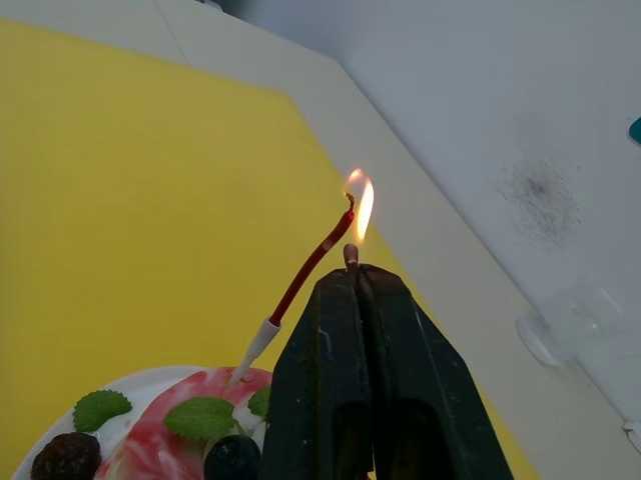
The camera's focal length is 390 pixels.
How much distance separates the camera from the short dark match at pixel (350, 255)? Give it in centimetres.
11.2 cm
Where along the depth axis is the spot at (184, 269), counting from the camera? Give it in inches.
9.1 in
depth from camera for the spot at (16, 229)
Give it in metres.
0.188 m
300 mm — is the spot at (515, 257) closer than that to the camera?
no
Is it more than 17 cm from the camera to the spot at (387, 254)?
yes
